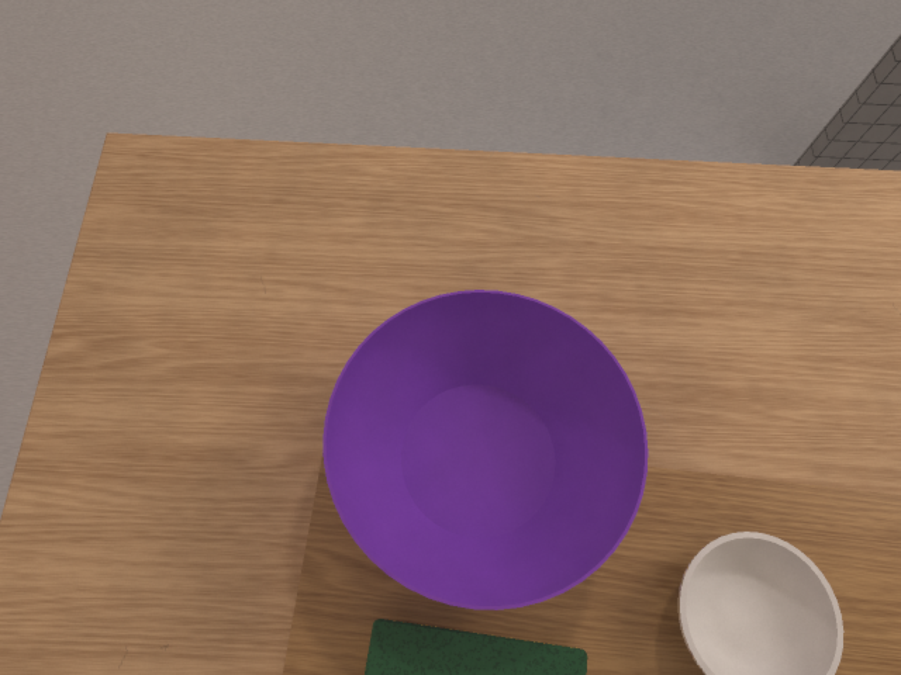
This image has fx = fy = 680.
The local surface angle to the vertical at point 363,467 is 39°.
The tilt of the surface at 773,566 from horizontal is 48°.
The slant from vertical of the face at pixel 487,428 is 90°.
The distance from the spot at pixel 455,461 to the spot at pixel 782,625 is 7.4 in.
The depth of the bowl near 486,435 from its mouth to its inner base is 2.0 in.
